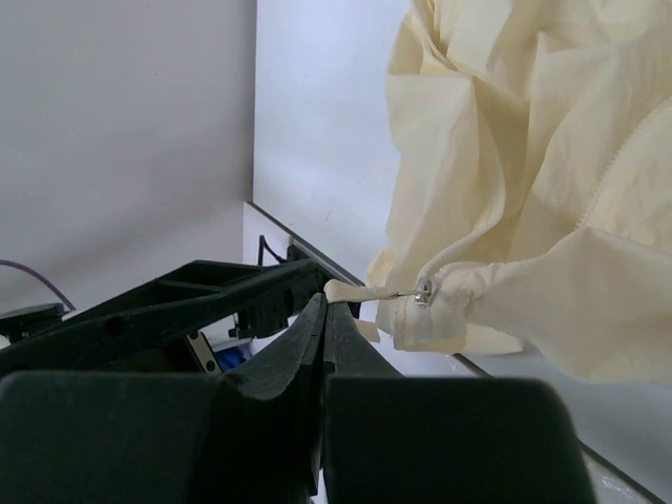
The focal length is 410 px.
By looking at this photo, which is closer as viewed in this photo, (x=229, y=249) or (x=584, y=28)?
(x=584, y=28)

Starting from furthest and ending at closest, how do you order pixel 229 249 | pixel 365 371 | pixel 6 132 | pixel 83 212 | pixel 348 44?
pixel 229 249
pixel 83 212
pixel 6 132
pixel 348 44
pixel 365 371

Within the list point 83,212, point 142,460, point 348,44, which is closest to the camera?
point 142,460

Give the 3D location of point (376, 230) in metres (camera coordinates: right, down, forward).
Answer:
(0.039, -0.023, 0.514)

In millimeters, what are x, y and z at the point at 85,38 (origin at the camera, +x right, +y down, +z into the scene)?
(-375, -304, 588)

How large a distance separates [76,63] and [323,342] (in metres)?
0.692

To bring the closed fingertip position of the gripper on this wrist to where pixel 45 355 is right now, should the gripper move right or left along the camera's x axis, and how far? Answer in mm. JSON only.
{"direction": "left", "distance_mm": 105}

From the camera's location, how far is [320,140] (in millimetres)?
585

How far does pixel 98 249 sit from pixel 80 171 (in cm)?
13.8

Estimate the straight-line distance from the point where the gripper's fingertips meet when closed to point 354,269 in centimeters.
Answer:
41.7

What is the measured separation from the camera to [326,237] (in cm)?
61.4

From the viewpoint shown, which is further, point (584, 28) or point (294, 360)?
point (584, 28)

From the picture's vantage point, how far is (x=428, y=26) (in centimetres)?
36.0

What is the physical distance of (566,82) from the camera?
26.4cm

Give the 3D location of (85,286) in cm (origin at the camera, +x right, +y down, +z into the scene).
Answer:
(-45.9, 6.6, 72.1)

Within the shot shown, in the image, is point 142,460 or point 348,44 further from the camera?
point 348,44

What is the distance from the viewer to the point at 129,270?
2.478ft

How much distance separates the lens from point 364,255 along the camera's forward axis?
1.777 feet

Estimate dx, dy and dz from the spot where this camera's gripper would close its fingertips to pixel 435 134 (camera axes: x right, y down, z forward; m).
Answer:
(0.076, -0.108, 0.173)

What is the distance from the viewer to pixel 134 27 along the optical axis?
617 mm

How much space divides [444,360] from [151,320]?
0.345 meters

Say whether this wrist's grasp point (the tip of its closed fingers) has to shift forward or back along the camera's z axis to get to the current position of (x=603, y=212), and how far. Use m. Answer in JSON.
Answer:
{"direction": "forward", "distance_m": 0.111}

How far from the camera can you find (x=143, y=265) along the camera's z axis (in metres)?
0.768

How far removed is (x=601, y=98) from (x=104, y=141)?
67.9 cm

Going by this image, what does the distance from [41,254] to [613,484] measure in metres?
0.801

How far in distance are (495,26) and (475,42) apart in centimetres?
1.8

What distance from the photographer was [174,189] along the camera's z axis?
74.6cm
